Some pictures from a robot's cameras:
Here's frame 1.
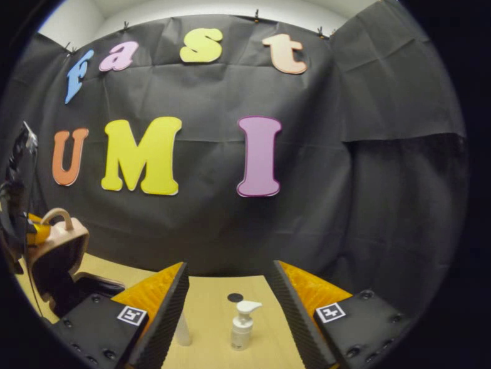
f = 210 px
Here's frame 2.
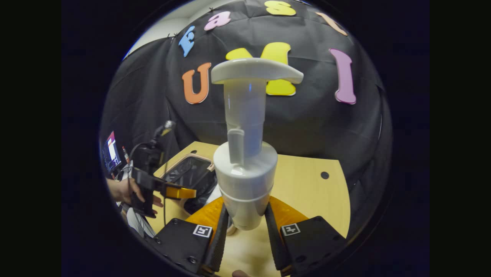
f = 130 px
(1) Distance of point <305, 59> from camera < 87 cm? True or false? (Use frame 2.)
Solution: True
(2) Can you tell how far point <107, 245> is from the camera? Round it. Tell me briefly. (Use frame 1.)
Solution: Estimated at 64 cm.
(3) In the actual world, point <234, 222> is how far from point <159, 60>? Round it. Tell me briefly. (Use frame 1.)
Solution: That's roughly 86 cm.
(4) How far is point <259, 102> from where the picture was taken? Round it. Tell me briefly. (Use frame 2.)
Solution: 6 cm, roughly.
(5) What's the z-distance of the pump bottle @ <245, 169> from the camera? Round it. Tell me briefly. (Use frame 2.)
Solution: Somewhere near 7 cm.
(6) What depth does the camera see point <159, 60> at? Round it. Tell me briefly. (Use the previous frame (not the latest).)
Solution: Estimated at 66 cm.
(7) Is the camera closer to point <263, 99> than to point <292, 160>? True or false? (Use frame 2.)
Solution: True
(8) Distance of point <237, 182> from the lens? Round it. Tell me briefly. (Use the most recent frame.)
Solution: Approximately 7 cm.
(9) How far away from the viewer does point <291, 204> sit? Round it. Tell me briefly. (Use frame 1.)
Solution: Around 75 cm.
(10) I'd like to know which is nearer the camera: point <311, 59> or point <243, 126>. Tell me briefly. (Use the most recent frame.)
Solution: Point <243, 126> is closer.
